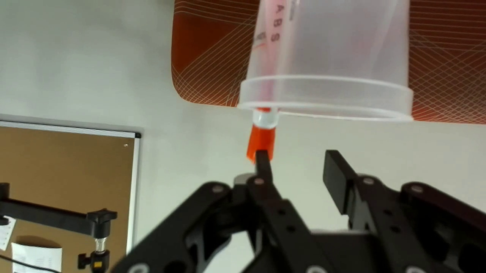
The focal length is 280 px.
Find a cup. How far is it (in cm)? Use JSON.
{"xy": [341, 56], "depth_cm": 11.2}
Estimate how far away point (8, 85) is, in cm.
111.8
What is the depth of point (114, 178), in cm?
108.8
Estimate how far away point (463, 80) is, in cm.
72.4
